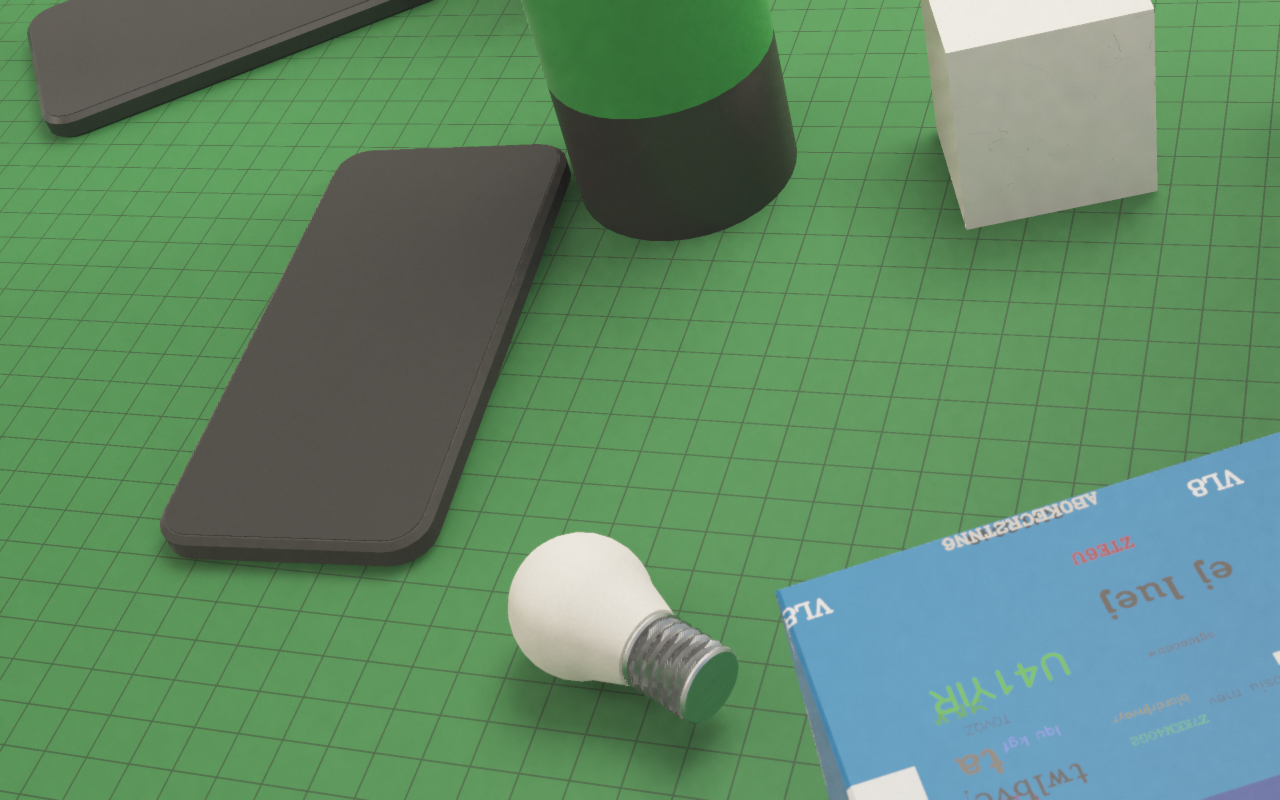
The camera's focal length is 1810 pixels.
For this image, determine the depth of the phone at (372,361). I'd say 450 mm.
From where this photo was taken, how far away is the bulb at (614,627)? I'd estimate 355 mm.
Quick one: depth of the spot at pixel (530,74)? 539 mm or so.
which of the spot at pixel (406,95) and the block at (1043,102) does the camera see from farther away It would be the spot at pixel (406,95).
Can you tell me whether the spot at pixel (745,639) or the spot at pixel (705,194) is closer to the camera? The spot at pixel (745,639) sits closer.
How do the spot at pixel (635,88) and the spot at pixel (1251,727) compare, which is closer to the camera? The spot at pixel (1251,727), it seems.
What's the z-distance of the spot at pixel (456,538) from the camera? The spot at pixel (456,538) sits about 414 mm away.
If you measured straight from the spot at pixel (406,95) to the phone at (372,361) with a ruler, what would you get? That's roughly 126 mm.
